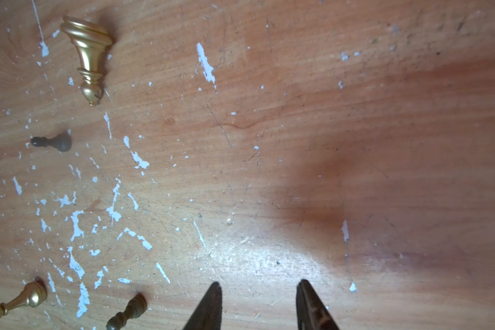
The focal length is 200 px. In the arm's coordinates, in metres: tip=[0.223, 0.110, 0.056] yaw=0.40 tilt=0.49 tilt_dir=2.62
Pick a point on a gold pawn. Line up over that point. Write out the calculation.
Gold pawn: at (89, 36)
Going straight down, the gripper lands at: (282, 251)
Error right in the picture ≈ -0.138 m
Error up in the picture ≈ 0.140 m
Picture right, in the arm's axes = (cos(yaw), sin(yaw)) = (cos(0.40), sin(0.40)) = (0.921, 0.389)
Picture up, in the arm's axes = (-sin(yaw), cos(yaw)) = (-0.389, 0.921)
Move = error right × picture right + error up × picture up = -0.138 × (0.921, 0.389) + 0.140 × (-0.389, 0.921) = (-0.182, 0.075) m
Target = tip + move = (0.223, 0.110) + (-0.182, 0.075) = (0.041, 0.185) m
Length of the move = √((-0.182)² + 0.075²) = 0.197 m
Lined up to begin with (within 0.02 m)? 0.197 ≥ 0.02, so no
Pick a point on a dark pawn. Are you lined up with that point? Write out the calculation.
Dark pawn: at (61, 142)
Going straight down, the gripper lands at: (282, 251)
Error right in the picture ≈ -0.204 m
Error up in the picture ≈ 0.072 m
Picture right, in the arm's axes = (cos(yaw), sin(yaw)) = (cos(0.40), sin(0.40)) = (0.921, 0.389)
Picture up, in the arm's axes = (-sin(yaw), cos(yaw)) = (-0.389, 0.921)
Move = error right × picture right + error up × picture up = -0.204 × (0.921, 0.389) + 0.072 × (-0.389, 0.921) = (-0.216, -0.013) m
Target = tip + move = (0.223, 0.110) + (-0.216, -0.013) = (0.007, 0.097) m
Length of the move = √((-0.216)² + (-0.013)²) = 0.216 m
Lined up (within 0.02 m)? 0.216 ≥ 0.02, so no
